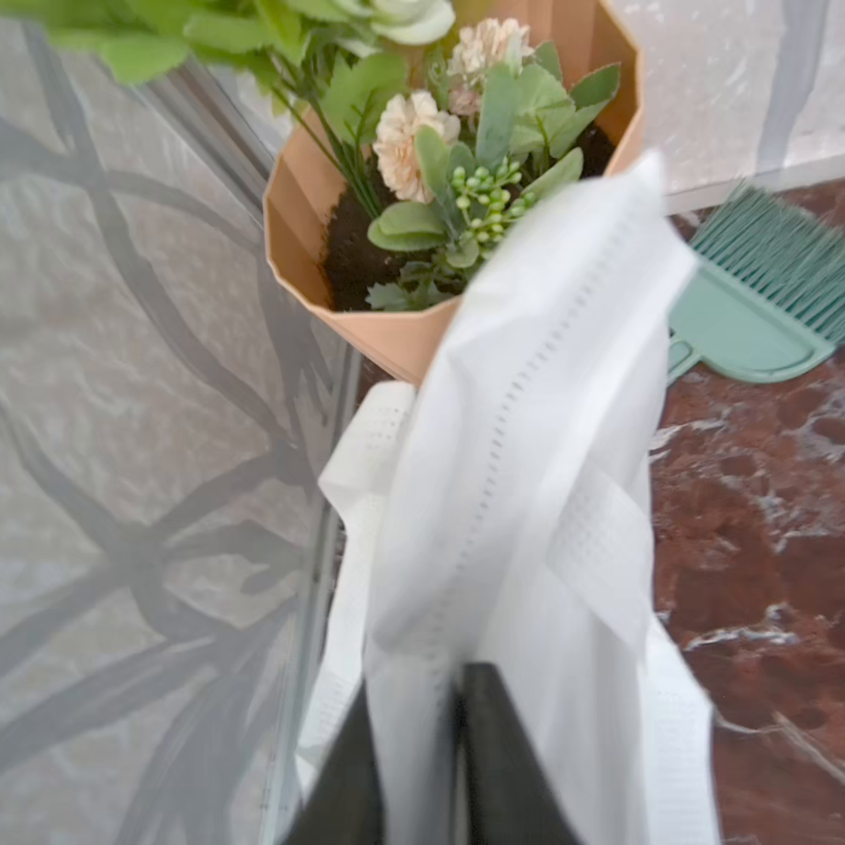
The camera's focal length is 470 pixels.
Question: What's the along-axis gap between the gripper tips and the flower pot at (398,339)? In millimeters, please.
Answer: Something like 144 millimetres.

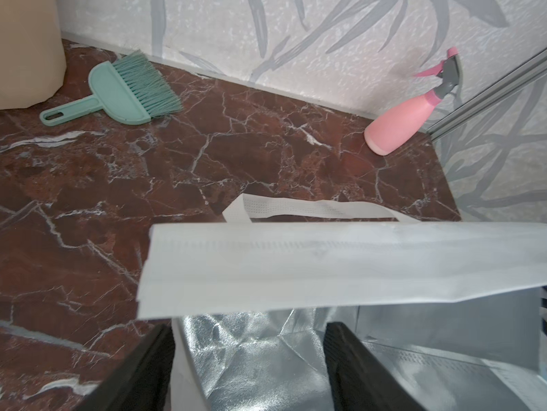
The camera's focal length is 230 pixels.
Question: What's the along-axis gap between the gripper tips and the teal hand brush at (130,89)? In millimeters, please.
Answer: Something like 363 millimetres.

